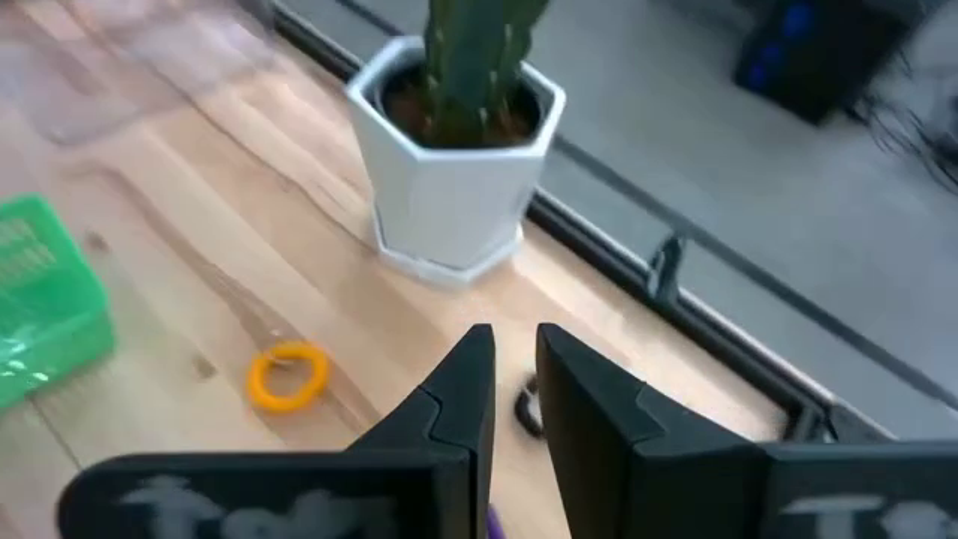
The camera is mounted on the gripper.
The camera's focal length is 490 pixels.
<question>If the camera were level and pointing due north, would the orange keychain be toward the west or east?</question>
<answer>west</answer>
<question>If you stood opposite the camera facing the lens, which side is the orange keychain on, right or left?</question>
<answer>right</answer>
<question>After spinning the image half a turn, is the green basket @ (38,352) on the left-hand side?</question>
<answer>no</answer>
